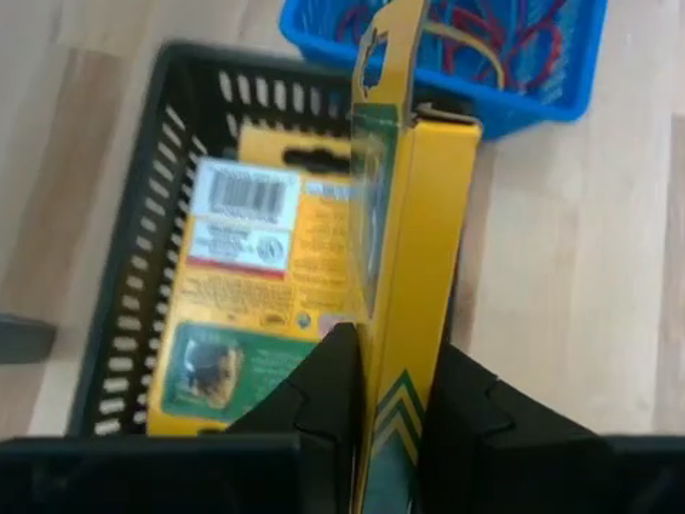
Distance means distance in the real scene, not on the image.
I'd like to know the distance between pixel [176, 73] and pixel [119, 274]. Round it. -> 3 inches
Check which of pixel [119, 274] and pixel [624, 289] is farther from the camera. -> pixel [624, 289]
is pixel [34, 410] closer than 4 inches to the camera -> no
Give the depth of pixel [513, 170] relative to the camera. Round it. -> 9 inches
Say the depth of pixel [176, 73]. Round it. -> 6 inches
